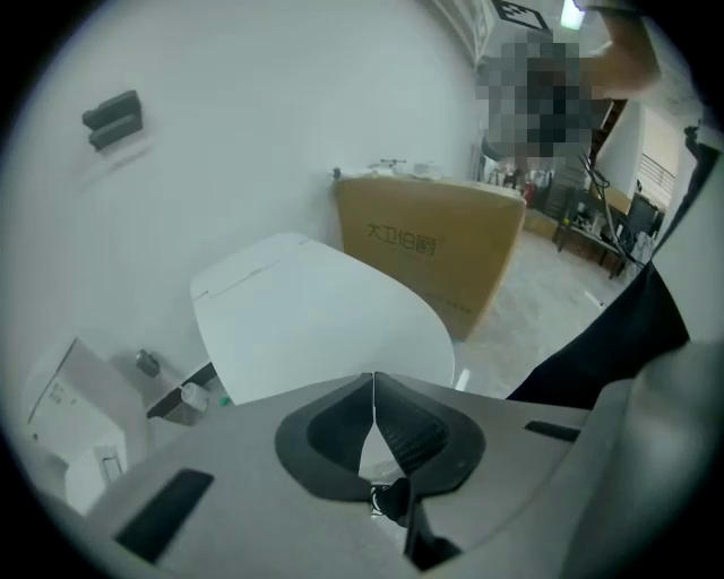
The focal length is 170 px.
Q: What distance is the spot at (448, 288) from the camera at?
A: 62.6 cm.
Q: Give the depth of the spot at (467, 286) relative to the camera.
A: 56.7 cm.
Q: What's the z-distance of the spot at (338, 145) from the camera?
A: 69.5 cm.
Q: How far away from the viewer does the spot at (445, 155) sit?
A: 155.6 cm.
Q: what is distance of the spot at (229, 247) to the camera
A: 53.9 cm.
Q: In this photo, does the spot at (413, 288) lie less than 49 cm from the point the shot was taken from? (Y/N)
A: N.
Q: I want to know how far the spot at (275, 180) is from the camera.
A: 57.0 cm.
